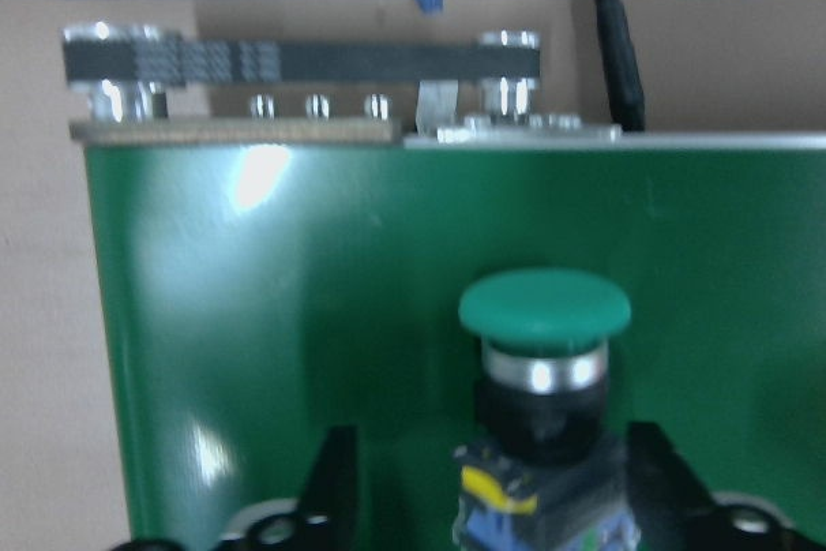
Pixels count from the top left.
distance from fingertips to the green button (centimetres):
4.1
